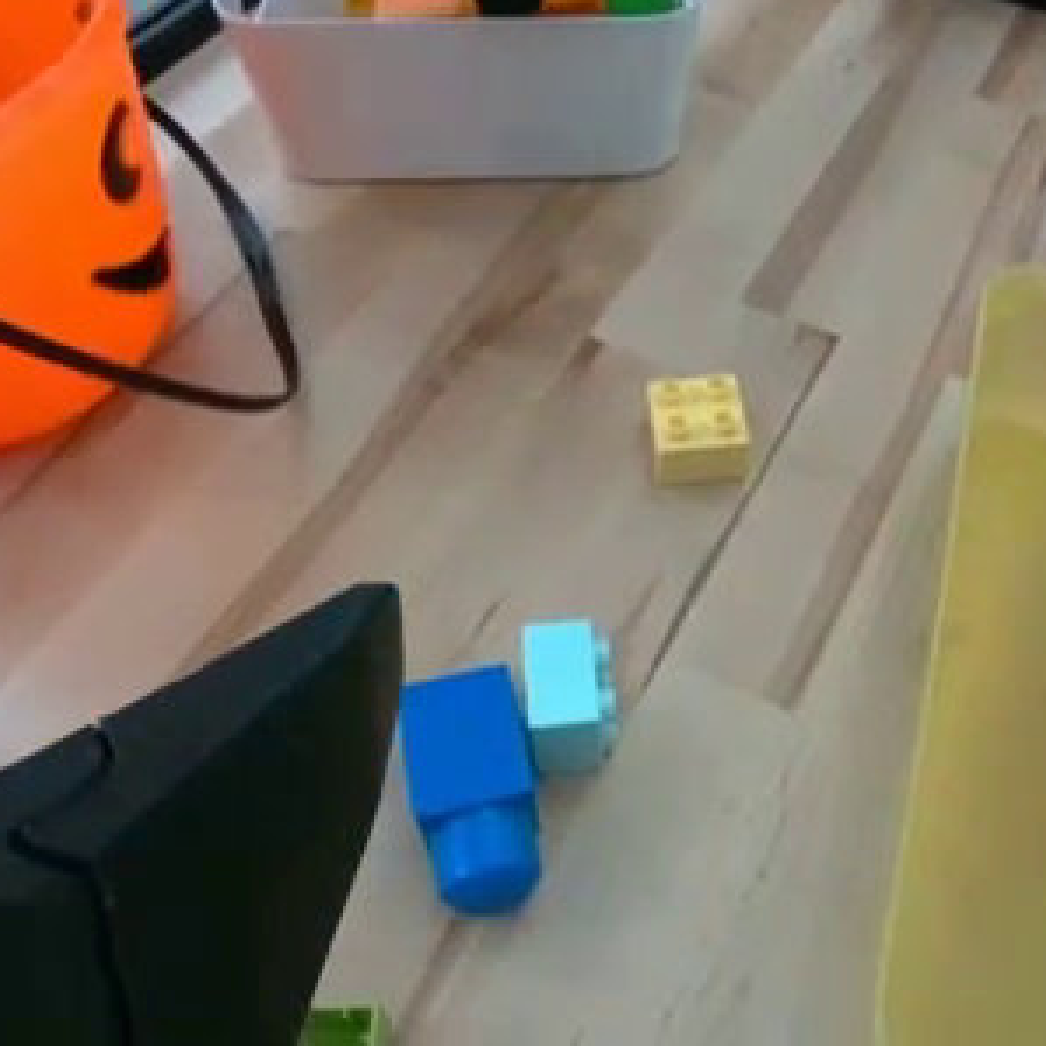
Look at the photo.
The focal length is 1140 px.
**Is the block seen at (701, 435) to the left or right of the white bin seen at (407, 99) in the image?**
Right.

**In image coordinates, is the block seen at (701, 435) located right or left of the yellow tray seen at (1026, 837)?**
Left.

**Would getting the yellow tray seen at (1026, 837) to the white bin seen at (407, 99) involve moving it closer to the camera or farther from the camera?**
Farther.

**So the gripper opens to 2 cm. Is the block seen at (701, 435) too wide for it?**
Yes.

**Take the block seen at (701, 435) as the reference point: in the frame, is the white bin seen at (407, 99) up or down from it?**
Up.

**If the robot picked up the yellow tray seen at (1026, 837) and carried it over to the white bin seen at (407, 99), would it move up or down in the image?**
Up.

